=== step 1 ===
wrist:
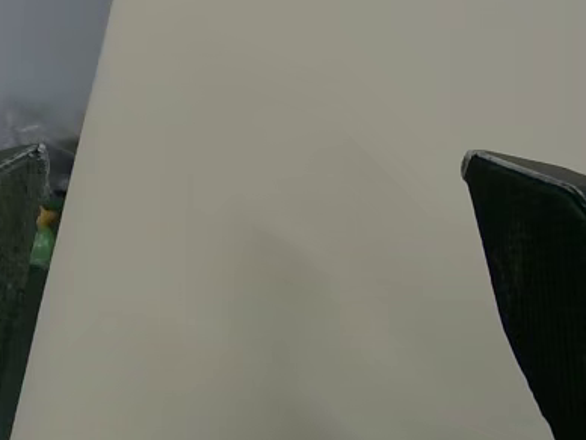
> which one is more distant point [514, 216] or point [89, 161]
point [89, 161]
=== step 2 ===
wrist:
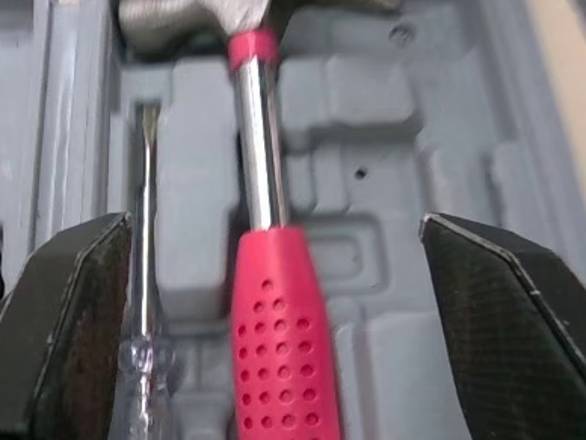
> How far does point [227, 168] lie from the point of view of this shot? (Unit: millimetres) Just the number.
148
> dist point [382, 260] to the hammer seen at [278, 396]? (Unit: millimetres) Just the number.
42
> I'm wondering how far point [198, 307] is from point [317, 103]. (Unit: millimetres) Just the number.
59
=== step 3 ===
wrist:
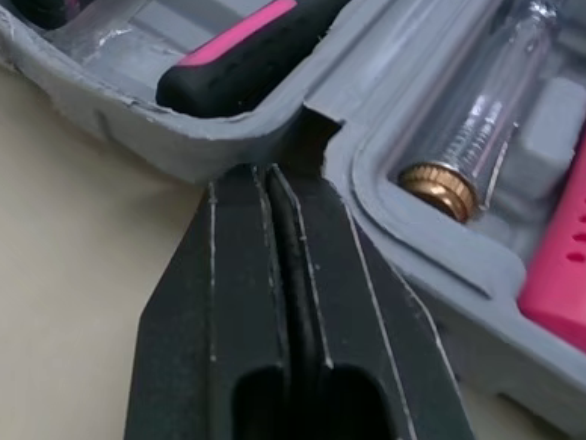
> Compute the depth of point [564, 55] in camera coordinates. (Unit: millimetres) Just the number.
136
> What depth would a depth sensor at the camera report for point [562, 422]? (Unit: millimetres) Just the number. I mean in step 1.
76
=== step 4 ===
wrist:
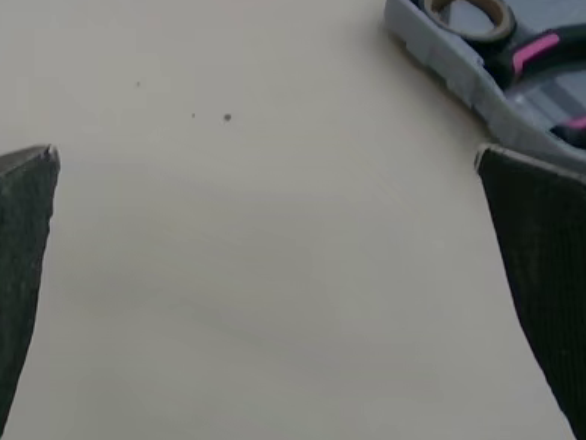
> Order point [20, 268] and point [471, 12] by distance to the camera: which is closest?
point [20, 268]
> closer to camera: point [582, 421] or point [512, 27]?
point [582, 421]
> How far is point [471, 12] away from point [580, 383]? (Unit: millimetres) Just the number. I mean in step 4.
234
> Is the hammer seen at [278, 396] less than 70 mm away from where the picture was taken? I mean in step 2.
No
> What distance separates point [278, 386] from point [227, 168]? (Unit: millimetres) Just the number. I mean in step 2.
54
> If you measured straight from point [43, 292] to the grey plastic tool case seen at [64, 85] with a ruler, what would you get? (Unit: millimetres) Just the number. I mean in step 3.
35
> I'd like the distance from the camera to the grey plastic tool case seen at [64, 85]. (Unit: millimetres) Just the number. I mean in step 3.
99
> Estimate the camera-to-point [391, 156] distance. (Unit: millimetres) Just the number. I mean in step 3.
97
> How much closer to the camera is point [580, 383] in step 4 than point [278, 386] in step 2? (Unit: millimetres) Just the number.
48
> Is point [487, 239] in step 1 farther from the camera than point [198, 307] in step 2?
No
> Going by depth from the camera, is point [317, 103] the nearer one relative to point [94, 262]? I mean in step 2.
No
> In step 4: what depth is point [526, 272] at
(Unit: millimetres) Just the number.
87
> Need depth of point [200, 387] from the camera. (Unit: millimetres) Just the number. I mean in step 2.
136
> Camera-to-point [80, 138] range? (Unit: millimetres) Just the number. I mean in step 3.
106
